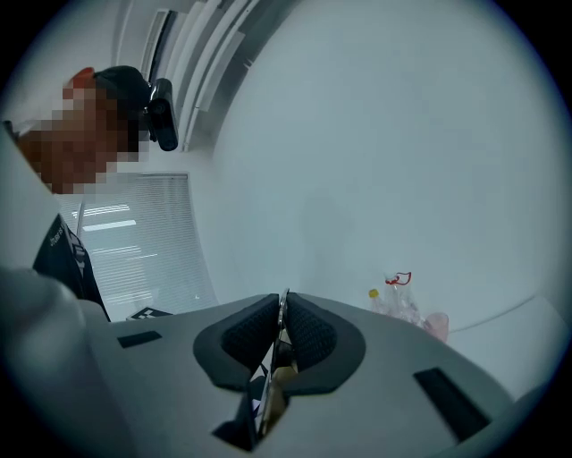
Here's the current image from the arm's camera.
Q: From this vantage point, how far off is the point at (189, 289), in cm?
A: 83.7 cm
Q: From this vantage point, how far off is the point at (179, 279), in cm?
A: 81.9 cm
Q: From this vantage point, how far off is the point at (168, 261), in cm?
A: 80.9 cm
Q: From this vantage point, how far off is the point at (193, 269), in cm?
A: 89.5 cm
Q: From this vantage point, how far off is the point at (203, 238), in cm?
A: 95.9 cm
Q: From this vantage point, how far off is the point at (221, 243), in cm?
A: 100.9 cm
